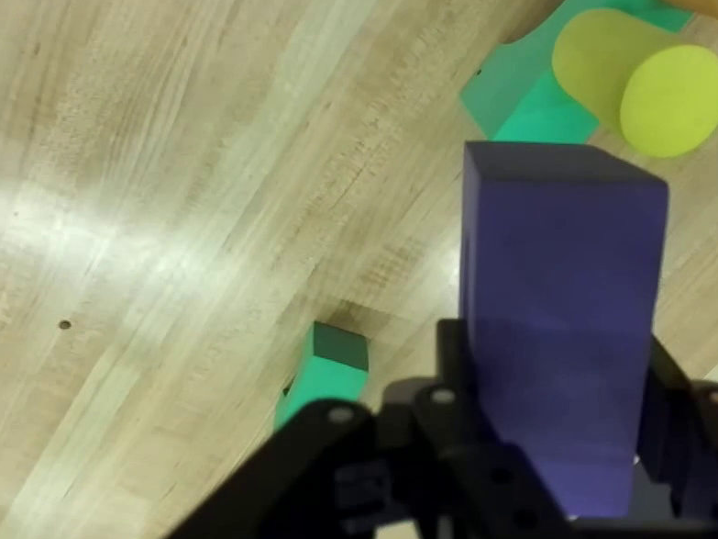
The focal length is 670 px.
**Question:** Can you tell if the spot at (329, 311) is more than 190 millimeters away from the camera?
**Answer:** yes

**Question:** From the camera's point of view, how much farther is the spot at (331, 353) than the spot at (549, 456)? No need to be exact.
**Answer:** Roughly 272 millimeters.

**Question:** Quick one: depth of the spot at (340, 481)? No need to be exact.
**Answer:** 109 millimeters, roughly.

